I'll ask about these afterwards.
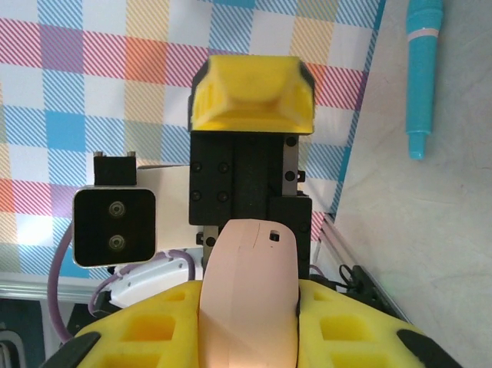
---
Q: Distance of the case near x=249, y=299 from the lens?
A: It's about 7.3 cm away.
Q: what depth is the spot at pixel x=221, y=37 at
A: 64.1 cm or so.
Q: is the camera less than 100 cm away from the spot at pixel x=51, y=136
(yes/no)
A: Yes.
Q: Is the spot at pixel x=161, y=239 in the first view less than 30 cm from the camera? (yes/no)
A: Yes.
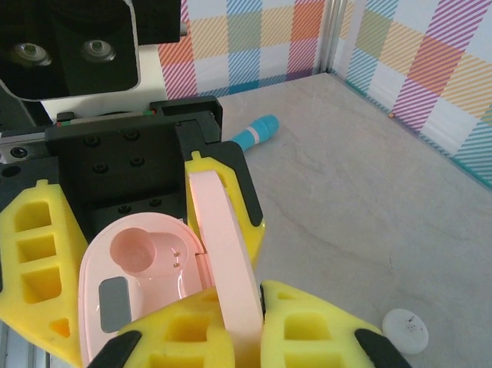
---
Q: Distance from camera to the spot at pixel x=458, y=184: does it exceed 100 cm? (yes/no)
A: No.
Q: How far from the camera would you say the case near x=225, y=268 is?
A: The depth is 6.6 cm.
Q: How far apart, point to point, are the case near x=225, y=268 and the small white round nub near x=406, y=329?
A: They're about 37.2 cm apart.
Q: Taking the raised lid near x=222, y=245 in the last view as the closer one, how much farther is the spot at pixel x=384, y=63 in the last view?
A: 61.9 cm, approximately.
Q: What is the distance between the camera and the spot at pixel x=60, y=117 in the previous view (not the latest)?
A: It's about 67.7 cm away.
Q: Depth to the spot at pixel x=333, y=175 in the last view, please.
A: Depth: 55.1 cm.
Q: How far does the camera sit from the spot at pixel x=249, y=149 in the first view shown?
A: Its depth is about 15.2 cm.
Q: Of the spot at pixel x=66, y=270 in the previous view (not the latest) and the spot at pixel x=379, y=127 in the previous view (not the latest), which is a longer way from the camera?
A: The spot at pixel x=66, y=270 in the previous view (not the latest), I'd say.
